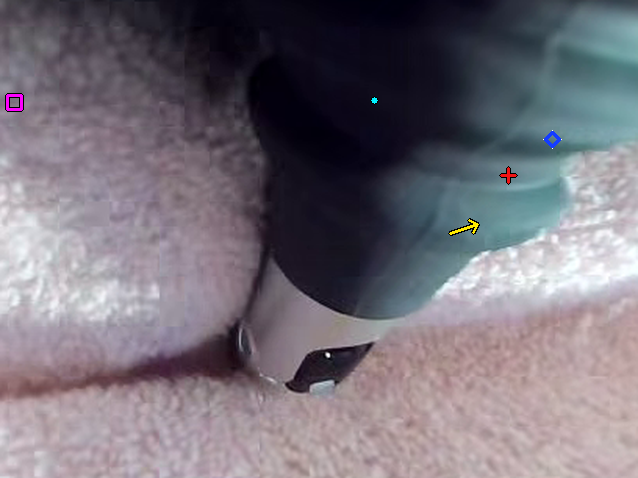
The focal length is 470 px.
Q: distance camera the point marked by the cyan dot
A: 68 millimeters
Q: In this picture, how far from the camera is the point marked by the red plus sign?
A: 75 millimeters
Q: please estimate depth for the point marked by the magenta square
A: 74 millimeters
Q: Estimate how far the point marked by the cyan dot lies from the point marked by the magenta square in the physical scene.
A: 59 millimeters
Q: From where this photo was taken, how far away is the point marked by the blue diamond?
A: 71 millimeters
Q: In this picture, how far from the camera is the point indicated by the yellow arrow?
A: 78 millimeters
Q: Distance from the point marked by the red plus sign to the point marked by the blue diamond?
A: 8 millimeters
